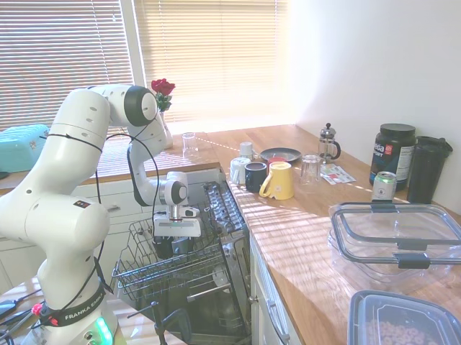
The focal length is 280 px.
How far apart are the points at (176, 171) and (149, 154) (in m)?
0.223
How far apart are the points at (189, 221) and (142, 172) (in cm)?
27.0
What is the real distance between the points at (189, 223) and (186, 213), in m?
0.046
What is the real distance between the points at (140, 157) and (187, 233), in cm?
36.8
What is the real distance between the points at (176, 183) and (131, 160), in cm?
17.3
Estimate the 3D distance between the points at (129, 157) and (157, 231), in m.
0.343
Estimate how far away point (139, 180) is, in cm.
98.5
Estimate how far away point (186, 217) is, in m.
1.091
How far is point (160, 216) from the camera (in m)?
1.119
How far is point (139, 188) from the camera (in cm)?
100.0
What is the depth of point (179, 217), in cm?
110.0
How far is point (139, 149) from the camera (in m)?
0.875
